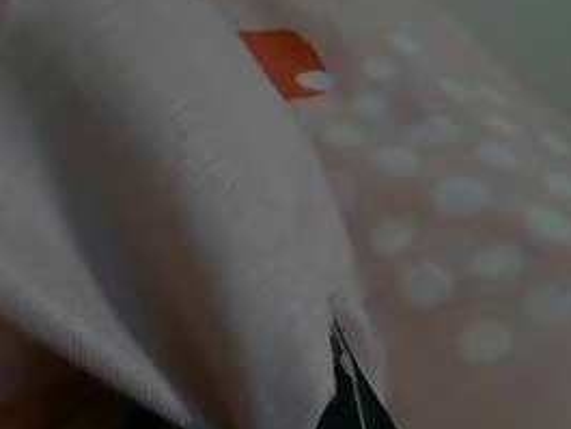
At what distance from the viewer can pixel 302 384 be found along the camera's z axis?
7.6 centimetres

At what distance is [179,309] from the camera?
74 mm

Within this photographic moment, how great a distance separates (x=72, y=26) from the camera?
70mm

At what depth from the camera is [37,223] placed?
0.071 m

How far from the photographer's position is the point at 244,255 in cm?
7.4

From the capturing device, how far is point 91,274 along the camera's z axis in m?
0.073

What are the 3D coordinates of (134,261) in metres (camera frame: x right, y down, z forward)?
(-0.013, 0.004, 0.073)

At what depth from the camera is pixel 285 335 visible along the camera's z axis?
0.075 m

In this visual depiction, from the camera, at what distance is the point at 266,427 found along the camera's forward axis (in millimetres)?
75

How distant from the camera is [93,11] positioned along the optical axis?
0.071 metres
